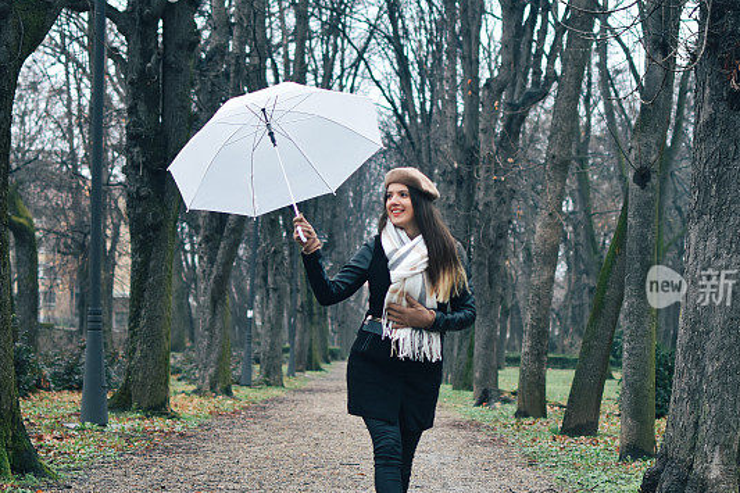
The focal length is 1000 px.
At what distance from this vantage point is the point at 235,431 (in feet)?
44.6

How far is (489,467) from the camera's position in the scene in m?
10.1

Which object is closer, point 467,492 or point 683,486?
point 683,486

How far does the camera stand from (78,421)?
1279cm

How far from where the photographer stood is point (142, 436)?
11.9 m

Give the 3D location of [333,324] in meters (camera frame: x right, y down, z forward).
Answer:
(-2.35, 5.09, 65.63)

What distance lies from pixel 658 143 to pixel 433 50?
685 inches

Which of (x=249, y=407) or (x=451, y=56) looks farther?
(x=451, y=56)

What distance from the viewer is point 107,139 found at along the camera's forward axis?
32698 mm

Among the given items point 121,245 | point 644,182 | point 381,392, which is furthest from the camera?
point 121,245

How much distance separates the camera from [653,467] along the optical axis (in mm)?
7190

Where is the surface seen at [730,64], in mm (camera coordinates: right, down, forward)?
(2478, -1247, 6883)

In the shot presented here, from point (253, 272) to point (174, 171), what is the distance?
19.6 meters

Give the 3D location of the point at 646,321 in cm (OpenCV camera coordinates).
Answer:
(279, 76, 1004)

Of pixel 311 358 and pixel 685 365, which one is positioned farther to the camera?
pixel 311 358

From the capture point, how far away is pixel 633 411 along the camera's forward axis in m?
10.1

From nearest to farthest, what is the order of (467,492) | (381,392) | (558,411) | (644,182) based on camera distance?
(381,392)
(467,492)
(644,182)
(558,411)

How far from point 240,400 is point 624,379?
35.3 ft

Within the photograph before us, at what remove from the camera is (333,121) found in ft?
19.9

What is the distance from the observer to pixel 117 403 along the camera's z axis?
14460mm

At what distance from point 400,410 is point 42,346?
24.3 m

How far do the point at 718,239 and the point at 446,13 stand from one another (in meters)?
17.0

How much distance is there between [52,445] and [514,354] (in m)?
44.1
